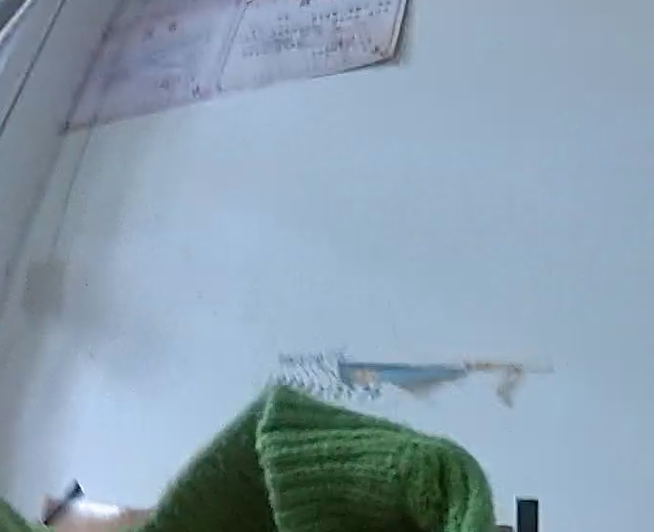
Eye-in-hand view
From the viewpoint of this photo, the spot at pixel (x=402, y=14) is 846 mm away.
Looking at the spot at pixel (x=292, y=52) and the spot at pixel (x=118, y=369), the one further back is the spot at pixel (x=292, y=52).
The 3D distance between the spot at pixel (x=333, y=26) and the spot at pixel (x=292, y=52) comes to 59 mm.
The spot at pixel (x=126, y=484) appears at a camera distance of 689 mm.
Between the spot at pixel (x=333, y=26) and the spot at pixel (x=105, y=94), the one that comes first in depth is the spot at pixel (x=333, y=26).
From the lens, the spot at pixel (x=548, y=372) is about 558 mm away.
